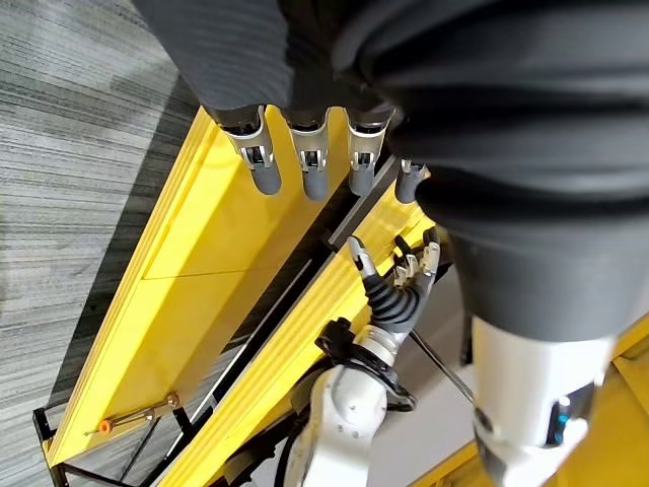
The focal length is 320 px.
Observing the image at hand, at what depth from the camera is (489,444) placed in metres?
0.094

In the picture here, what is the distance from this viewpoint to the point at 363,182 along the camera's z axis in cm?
17.6

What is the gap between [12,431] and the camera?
1127 millimetres

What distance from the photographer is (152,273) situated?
732 mm

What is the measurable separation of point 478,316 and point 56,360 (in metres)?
1.365

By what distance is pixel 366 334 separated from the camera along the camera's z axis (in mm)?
300

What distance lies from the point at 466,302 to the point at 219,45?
0.082 metres

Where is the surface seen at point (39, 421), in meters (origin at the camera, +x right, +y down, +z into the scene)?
(-1.029, 0.559, 1.114)

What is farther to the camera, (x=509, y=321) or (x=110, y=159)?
(x=110, y=159)

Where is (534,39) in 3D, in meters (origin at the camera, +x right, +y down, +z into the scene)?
(0.026, -0.029, 0.041)

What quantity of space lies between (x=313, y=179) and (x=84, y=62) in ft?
2.164

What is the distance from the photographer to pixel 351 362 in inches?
10.59

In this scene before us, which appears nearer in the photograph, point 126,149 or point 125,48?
point 125,48

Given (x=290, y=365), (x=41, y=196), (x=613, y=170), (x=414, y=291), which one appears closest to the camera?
(x=613, y=170)

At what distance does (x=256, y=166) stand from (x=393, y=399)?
9.16 inches

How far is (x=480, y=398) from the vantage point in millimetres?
89

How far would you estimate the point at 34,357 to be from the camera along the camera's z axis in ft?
3.156

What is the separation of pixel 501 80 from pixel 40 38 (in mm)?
754

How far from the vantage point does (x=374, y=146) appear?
0.149m

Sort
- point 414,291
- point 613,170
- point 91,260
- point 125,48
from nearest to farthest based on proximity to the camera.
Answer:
point 613,170, point 414,291, point 125,48, point 91,260

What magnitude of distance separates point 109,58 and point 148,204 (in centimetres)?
36.0

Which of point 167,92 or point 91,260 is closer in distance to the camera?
point 167,92

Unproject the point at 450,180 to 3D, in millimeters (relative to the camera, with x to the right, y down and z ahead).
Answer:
(25, -17, 65)
